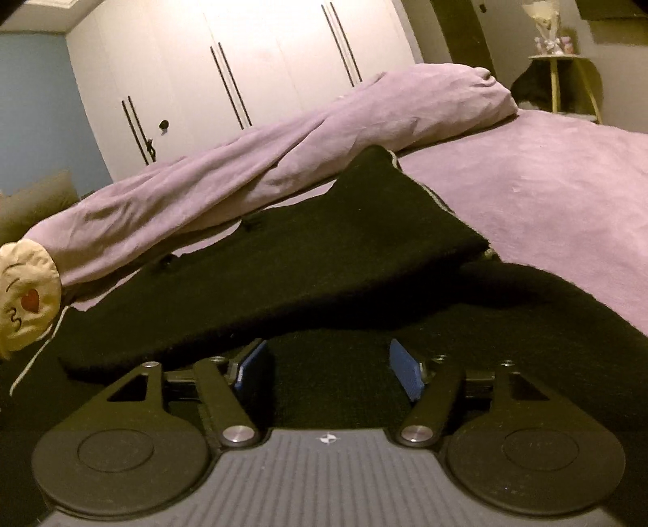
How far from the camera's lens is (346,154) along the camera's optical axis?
1.581 feet

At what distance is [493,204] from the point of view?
233mm

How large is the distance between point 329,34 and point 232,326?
2.17m

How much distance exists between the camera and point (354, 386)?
0.377 feet

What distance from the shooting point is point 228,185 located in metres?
0.51

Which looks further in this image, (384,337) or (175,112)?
(175,112)

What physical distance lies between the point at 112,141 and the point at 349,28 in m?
1.97

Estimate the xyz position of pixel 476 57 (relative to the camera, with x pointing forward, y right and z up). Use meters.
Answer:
(2.227, 1.501, 2.188)

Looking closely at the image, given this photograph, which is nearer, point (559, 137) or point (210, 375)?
point (210, 375)

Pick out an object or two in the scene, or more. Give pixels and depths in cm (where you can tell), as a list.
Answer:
- bed (547,195): 21.1 cm
- yellow emoji cushion (26,304)
- black knit garment (324,260)
- rolled purple duvet (263,174): 51.4 cm

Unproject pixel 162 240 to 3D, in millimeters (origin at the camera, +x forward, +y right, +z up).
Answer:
(539, -329, 65)

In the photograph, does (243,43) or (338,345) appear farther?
(243,43)

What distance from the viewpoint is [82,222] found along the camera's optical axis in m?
0.49

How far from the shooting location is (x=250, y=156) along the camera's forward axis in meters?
0.53

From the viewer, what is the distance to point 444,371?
0.08m

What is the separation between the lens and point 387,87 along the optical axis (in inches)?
19.97

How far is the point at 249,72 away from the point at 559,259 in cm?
215.2

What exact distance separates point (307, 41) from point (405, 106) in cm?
171.7
